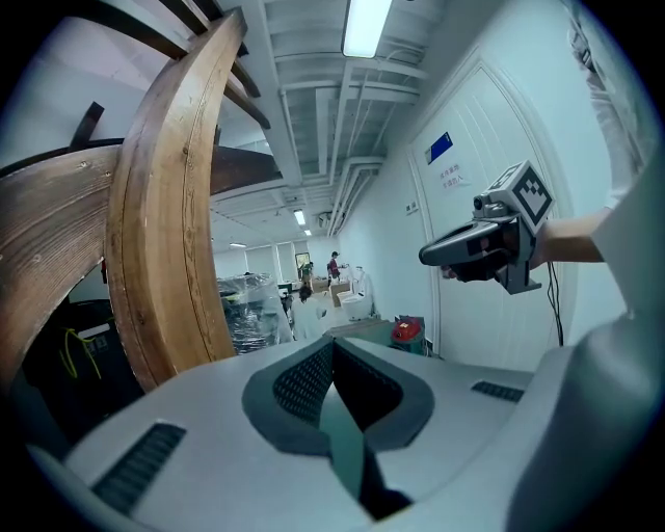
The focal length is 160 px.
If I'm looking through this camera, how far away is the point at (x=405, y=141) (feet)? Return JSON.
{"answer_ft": 4.0}
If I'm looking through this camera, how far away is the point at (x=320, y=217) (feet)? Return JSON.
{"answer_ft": 12.8}
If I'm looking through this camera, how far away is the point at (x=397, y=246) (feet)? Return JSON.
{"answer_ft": 6.4}
